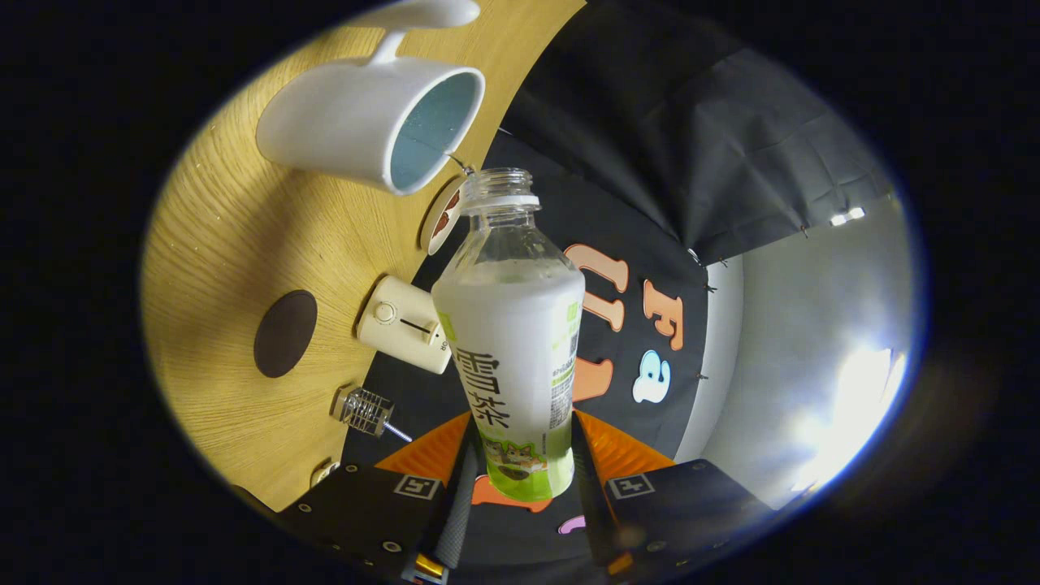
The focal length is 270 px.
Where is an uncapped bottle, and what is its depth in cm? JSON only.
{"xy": [512, 341], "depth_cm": 8.0}
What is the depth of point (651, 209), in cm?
104.1
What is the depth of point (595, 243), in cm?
92.7
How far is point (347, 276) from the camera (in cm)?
26.5
